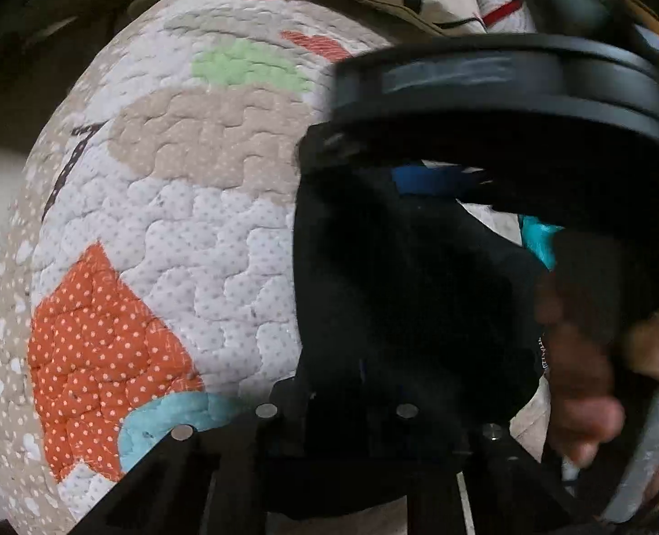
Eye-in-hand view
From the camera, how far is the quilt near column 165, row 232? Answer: 4.2 inches
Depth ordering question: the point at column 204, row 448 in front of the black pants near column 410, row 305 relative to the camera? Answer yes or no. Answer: yes
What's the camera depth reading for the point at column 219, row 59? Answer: 6.2 inches
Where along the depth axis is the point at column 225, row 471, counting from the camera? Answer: 2.1 inches
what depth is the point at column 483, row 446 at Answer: 2.3 inches
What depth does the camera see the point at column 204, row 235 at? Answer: 4.5 inches
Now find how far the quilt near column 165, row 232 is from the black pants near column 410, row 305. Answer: 5.2 inches
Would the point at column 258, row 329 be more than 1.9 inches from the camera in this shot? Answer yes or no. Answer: yes
